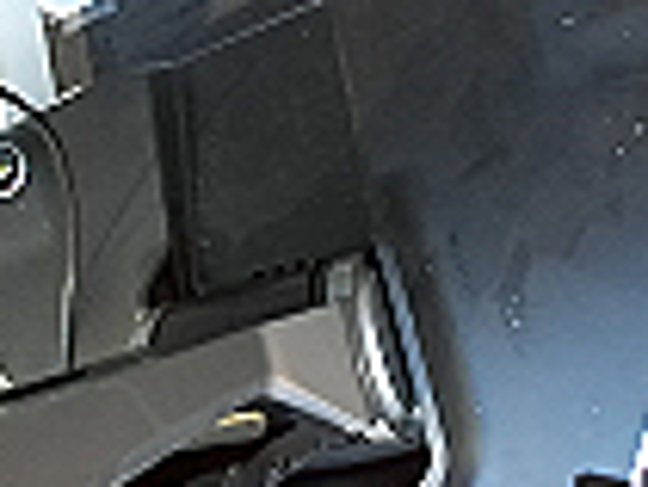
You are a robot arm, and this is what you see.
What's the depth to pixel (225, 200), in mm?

527

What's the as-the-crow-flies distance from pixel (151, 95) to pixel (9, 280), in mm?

251

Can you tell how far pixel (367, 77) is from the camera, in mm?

464

